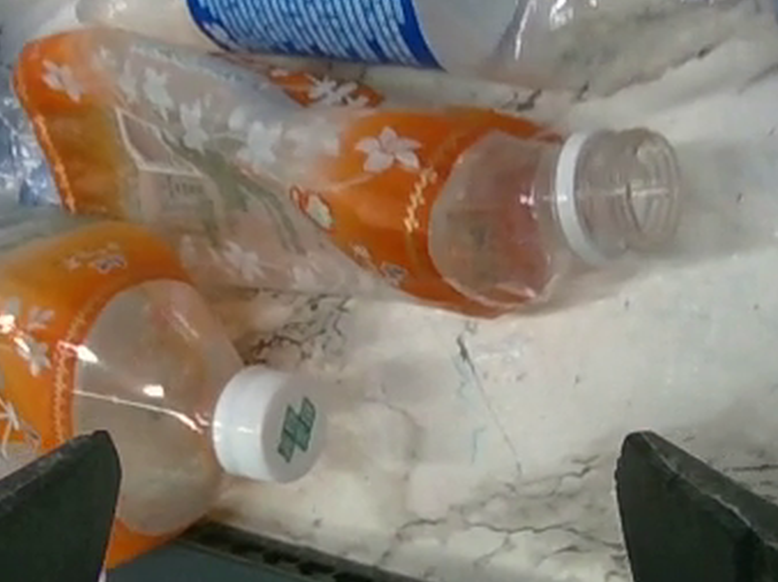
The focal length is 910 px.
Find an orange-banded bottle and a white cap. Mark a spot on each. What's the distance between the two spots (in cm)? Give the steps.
Orange-banded bottle: pixel (281, 178), depth ≈ 21.3 cm
White cap: pixel (270, 426), depth ≈ 23.5 cm
Difference across the image ≈ 6.1 cm
Depth difference = 23.5 - 21.3 = 2.2 cm
Distance = √(difference across the image² + depth difference²) = √(6.1² + 2.2²) = 6.5 cm
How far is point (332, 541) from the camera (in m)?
0.29
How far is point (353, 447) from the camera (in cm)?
28.7
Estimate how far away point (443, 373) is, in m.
0.27
